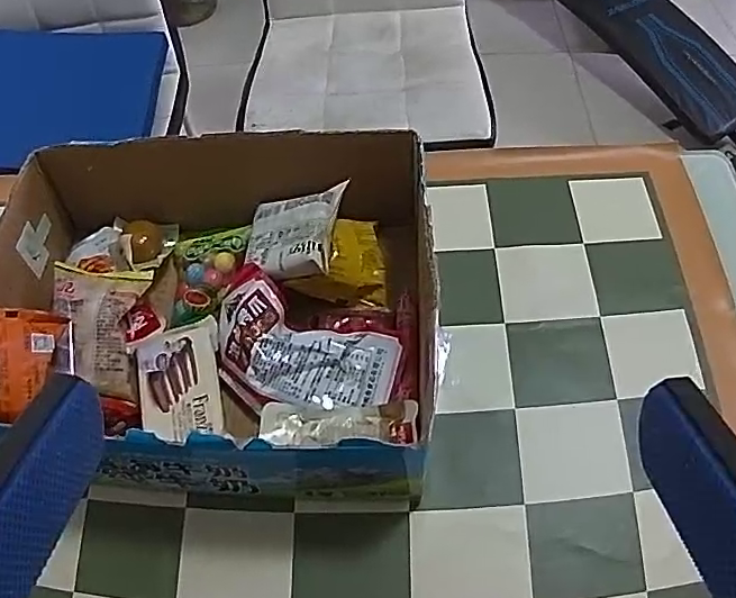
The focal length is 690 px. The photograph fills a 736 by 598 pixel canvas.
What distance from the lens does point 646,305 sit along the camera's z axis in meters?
0.52

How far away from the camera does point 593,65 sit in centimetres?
173.1

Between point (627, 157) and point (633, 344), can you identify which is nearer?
point (633, 344)

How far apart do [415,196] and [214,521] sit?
0.28 metres

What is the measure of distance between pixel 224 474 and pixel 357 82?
856mm

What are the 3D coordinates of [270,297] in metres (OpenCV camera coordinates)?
(-0.068, -0.001, 0.486)

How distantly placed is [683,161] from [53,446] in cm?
62.3

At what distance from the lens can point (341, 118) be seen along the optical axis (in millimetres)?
1073

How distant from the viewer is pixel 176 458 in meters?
0.39

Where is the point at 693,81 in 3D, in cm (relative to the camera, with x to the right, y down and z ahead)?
(80.1, -50.7, 150.2)

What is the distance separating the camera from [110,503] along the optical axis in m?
0.46

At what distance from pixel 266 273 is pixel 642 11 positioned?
60.08 inches

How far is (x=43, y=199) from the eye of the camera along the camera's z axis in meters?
0.53

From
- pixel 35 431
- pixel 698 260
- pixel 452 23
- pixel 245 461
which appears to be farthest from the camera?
pixel 452 23

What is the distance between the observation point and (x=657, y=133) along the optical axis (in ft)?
5.16

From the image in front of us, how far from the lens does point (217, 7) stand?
2.00 meters

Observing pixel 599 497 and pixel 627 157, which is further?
pixel 627 157

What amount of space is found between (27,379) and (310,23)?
99.6 cm

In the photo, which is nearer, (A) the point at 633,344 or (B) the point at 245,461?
(B) the point at 245,461

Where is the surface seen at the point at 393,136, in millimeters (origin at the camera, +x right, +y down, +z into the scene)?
(19, -118, 496)

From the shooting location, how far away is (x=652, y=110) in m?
1.62

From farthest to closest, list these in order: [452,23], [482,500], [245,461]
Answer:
[452,23] > [482,500] > [245,461]

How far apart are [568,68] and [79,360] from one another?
160.0cm
